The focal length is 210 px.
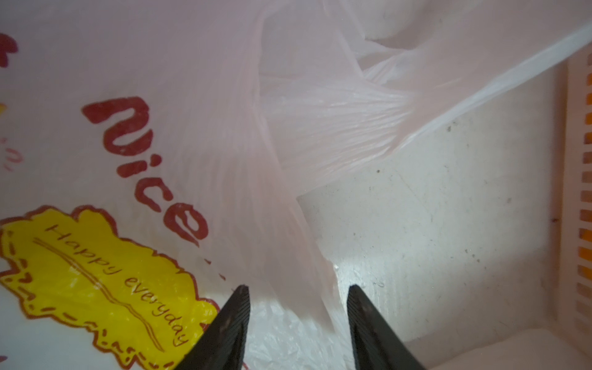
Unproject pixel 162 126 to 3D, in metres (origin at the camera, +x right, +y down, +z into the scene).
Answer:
(-0.069, -0.027, 0.107)

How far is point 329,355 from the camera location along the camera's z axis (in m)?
0.126

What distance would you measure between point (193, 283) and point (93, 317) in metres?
0.047

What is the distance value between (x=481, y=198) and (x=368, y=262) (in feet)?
0.270

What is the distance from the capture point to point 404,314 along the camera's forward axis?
0.438 ft

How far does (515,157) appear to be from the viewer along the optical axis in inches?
5.21

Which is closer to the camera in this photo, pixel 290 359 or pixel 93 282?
pixel 93 282

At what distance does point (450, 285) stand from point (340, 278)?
0.241 feet

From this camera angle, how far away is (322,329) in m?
0.124

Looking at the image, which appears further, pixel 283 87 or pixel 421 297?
pixel 421 297

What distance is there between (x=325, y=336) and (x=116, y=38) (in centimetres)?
18.8

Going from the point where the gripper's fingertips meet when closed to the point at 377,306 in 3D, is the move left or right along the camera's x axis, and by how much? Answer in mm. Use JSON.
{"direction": "right", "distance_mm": 51}

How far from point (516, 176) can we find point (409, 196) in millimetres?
73

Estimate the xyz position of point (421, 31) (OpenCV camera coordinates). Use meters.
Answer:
(0.066, -0.075, 0.110)

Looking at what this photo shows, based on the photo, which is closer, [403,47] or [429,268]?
[403,47]

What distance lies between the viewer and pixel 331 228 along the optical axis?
0.126m

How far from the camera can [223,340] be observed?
0.065m

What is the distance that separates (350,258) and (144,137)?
131 millimetres

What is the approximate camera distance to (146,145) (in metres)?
0.106

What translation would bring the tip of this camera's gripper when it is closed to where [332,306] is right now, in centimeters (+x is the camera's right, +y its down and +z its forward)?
(2.1, 2.0, 2.9)

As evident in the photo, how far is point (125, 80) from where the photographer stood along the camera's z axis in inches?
4.10

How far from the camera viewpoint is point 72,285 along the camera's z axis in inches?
3.86

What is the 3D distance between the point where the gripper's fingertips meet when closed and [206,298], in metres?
0.053

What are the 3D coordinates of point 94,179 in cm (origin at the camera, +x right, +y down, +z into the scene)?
(-10.1, -0.1, 10.3)

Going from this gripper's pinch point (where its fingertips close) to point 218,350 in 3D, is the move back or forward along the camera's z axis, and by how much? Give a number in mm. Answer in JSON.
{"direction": "back", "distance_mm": 34}
